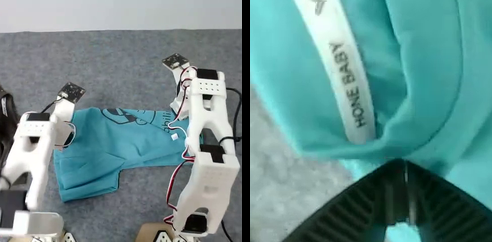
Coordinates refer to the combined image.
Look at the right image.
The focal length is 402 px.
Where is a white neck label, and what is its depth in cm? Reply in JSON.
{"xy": [328, 48], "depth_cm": 10.6}
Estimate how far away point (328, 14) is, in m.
0.106
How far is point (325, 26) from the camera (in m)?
0.106
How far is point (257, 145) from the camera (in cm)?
14.5
